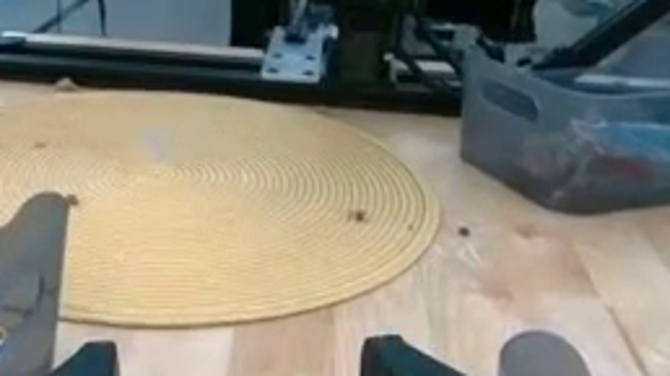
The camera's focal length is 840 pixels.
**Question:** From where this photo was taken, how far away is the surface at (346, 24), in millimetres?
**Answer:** About 727 millimetres

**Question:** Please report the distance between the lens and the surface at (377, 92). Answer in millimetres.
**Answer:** About 733 millimetres

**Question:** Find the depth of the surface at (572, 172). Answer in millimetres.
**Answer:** About 567 millimetres

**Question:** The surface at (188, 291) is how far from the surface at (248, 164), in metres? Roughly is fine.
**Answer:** About 0.18 metres

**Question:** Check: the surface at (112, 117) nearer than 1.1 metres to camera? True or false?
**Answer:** True

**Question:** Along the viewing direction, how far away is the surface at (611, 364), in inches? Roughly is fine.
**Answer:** About 17 inches

